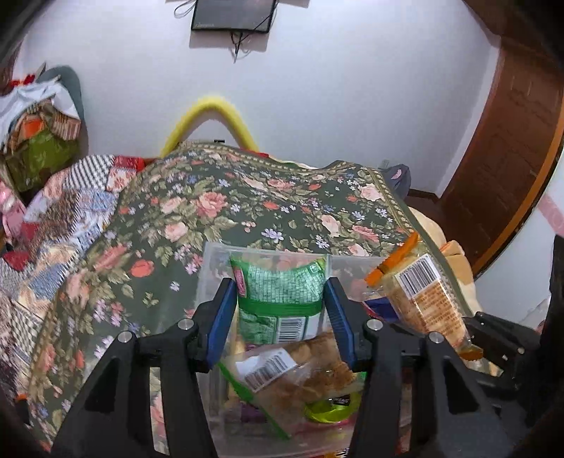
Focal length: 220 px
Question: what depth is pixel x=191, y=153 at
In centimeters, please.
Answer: Roughly 46.9 cm

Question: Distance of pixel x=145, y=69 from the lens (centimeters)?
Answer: Roughly 75.4 cm

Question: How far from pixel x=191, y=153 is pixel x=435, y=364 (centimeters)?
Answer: Roughly 54.9 cm

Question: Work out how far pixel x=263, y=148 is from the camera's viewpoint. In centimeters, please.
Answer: Roughly 128.5 cm

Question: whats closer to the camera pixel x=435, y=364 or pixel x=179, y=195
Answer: Pixel x=435, y=364

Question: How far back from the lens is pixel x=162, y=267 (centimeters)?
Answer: Roughly 21.4 cm

